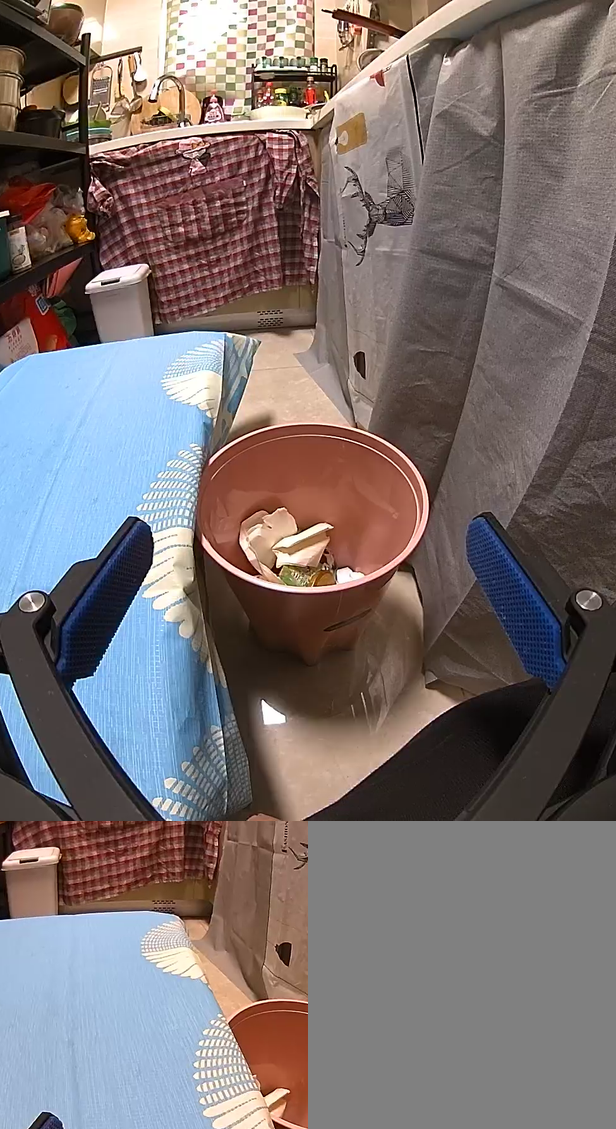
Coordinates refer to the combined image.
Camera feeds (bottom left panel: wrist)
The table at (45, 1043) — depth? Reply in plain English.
The range from the camera to the table at (45, 1043) is 345 millimetres.
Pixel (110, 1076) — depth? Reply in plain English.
The range from the camera to pixel (110, 1076) is 308 millimetres.
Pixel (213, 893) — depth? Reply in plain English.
The range from the camera to pixel (213, 893) is 1414 millimetres.
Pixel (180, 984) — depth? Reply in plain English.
The range from the camera to pixel (180, 984) is 447 millimetres.
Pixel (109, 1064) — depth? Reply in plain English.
The range from the camera to pixel (109, 1064) is 323 millimetres.
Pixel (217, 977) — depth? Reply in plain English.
The range from the camera to pixel (217, 977) is 1107 millimetres.
